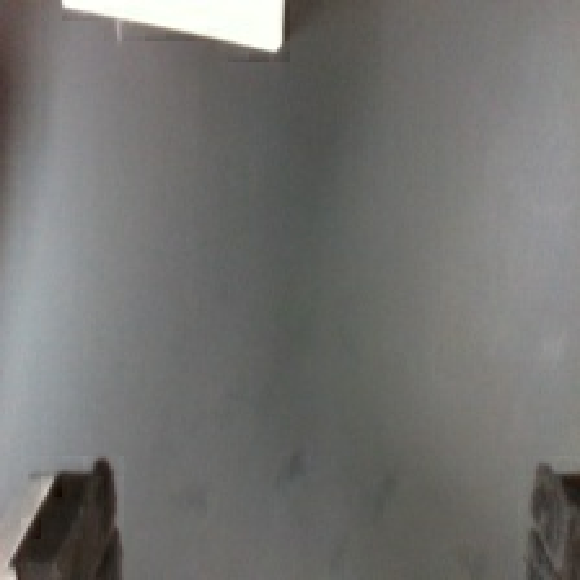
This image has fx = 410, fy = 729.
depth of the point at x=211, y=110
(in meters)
About 0.146 meters from the camera.

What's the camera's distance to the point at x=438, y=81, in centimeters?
14.3 centimeters or so.

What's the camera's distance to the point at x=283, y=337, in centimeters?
About 16.3 centimeters.

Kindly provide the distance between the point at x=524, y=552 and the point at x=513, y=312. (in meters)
They're about 0.065 meters apart.

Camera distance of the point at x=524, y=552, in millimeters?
179 millimeters.

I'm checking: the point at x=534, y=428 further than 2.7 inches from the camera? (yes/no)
yes

